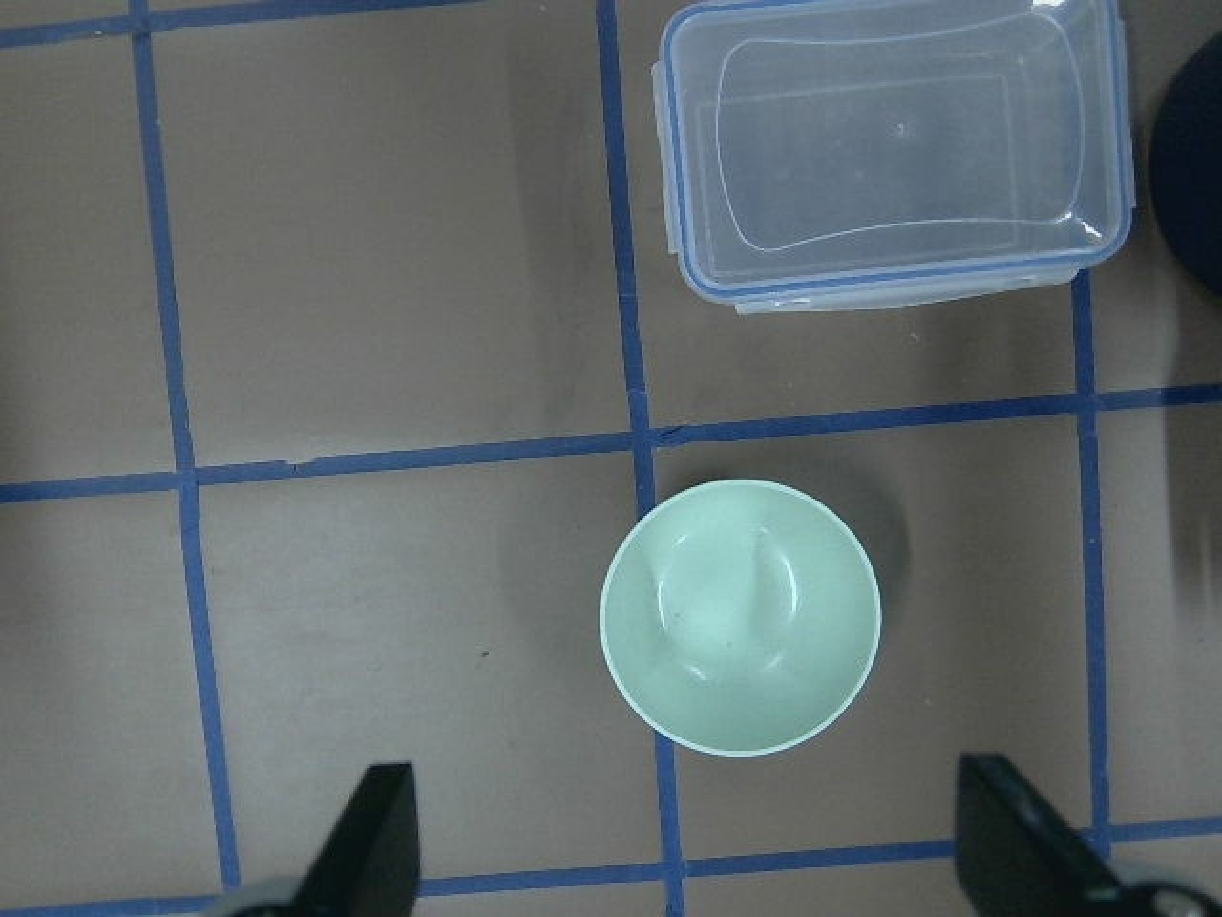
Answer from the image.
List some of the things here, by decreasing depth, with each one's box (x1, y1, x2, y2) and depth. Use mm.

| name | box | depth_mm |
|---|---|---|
| light green bowl | [600, 480, 880, 757] | 475 |
| clear plastic container | [655, 0, 1134, 313] | 395 |

